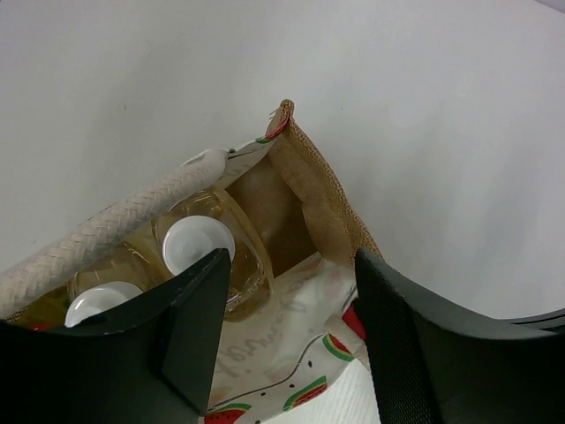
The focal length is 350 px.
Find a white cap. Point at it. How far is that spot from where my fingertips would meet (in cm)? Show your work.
Where the fingertips would meet: pixel (289, 257), depth ~ 14.9 cm
White cap: pixel (192, 236), depth ~ 14.8 cm
Ahead = object depth - fingertip depth = 14.8 - 14.9 = -0.1 cm
Right of the fingertips ~ -4.1 cm
Down from the fingertips ~ -0.9 cm
Straight-line distance = sqrt(ahead**2 + right**2 + down**2) = sqrt((-0.1)**2 + (-4.1)**2 + (-0.9)**2) = 4.2 cm
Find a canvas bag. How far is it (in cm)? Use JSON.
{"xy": [279, 357], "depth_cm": 23.6}
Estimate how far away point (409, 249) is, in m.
0.342
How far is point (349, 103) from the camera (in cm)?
35.2
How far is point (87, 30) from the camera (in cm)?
34.4
